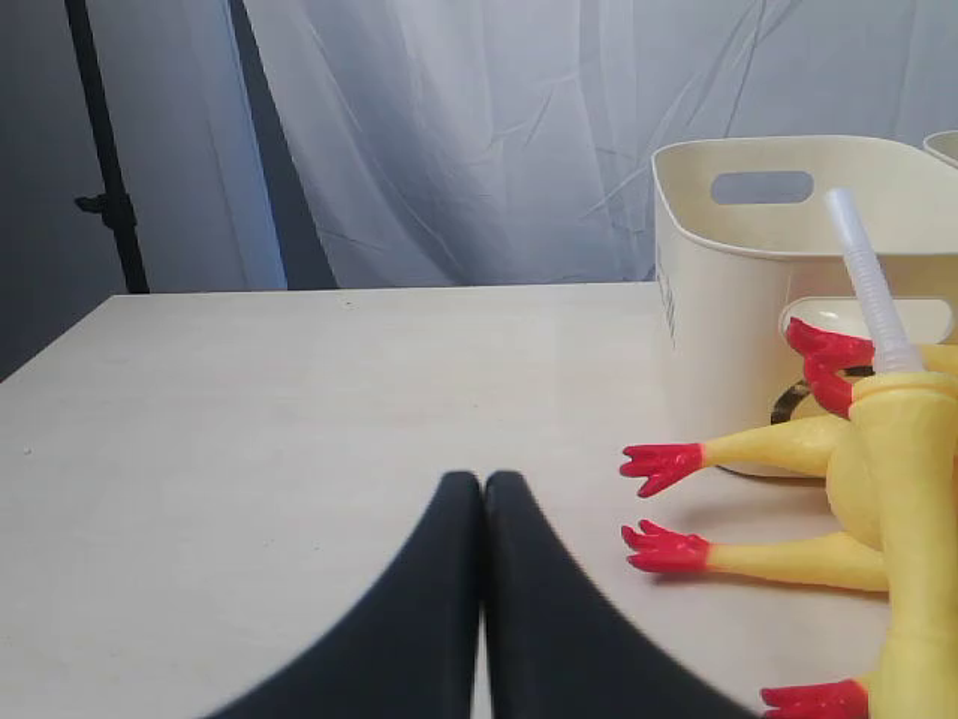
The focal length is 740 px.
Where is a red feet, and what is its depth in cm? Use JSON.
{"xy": [663, 463], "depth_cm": 37.7}
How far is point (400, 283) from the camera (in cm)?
97.4
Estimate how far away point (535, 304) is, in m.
0.65
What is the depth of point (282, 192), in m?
0.96
